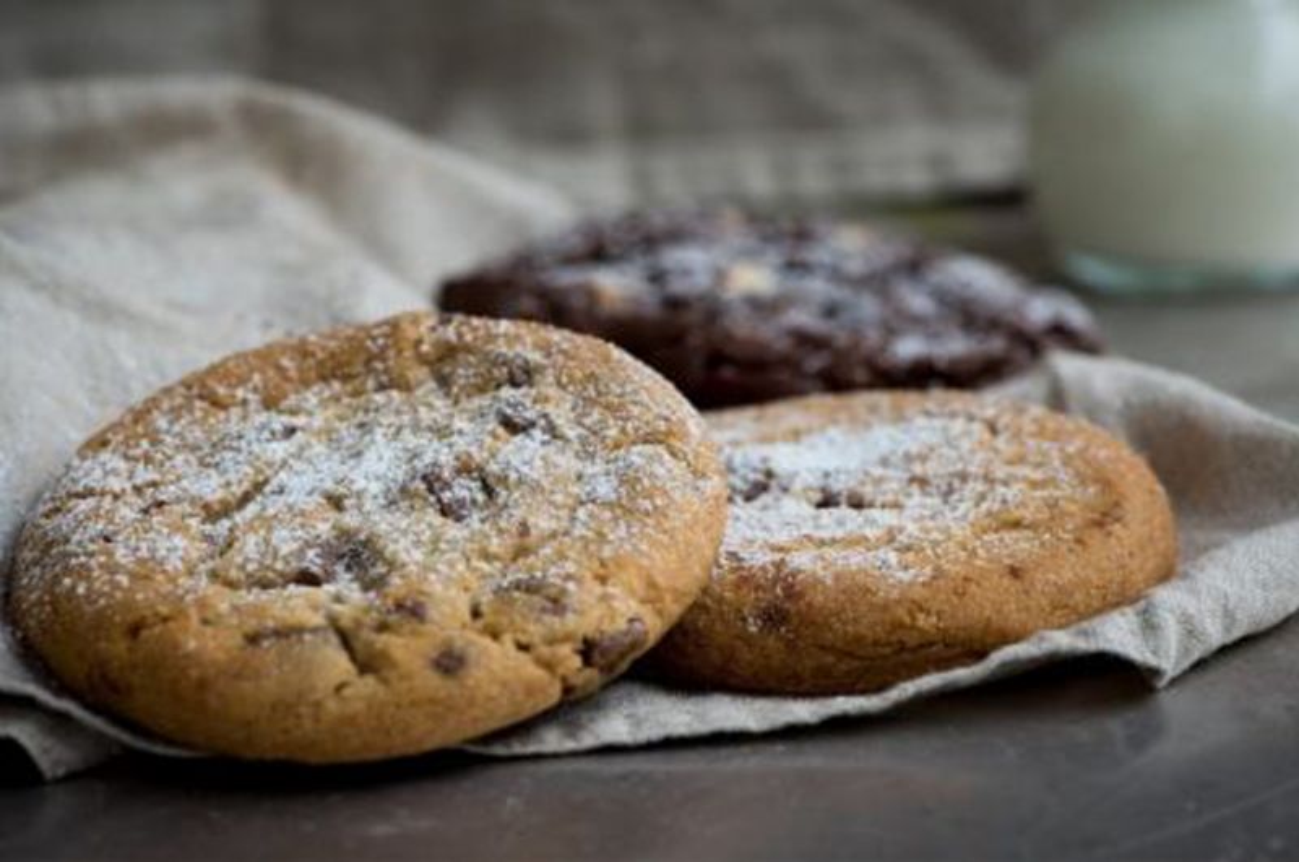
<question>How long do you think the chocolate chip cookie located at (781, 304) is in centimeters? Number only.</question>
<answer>10.8</answer>
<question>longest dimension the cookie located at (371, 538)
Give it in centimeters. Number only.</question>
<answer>8.5</answer>
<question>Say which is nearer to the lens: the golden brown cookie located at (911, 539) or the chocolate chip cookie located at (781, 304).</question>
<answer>golden brown cookie</answer>
